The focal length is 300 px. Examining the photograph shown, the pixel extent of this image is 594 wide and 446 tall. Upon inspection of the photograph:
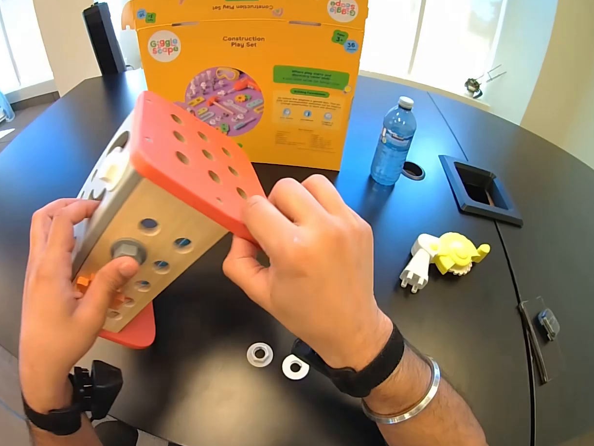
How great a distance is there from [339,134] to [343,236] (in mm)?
408

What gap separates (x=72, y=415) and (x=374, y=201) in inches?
23.61

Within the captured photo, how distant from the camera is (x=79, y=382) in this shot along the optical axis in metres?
0.190

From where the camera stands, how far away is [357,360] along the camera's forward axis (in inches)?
7.91

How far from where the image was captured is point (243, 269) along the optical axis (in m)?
0.224

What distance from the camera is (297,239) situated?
180 mm

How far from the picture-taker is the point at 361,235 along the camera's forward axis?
0.688 ft

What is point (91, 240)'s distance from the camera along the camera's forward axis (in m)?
0.208

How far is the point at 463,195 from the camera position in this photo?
2.012 feet

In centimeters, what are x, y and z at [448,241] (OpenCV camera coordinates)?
(26.5, 2.8, 47.4)

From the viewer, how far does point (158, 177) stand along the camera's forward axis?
189 millimetres

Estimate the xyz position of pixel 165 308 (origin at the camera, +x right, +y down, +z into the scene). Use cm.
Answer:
(-19.4, 12.6, 40.1)

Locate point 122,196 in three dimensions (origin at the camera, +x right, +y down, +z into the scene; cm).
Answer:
(-12.7, -2.2, 19.3)

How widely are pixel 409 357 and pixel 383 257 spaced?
0.298 metres

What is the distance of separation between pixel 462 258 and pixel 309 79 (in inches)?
15.62

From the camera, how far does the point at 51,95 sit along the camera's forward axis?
70.46 inches
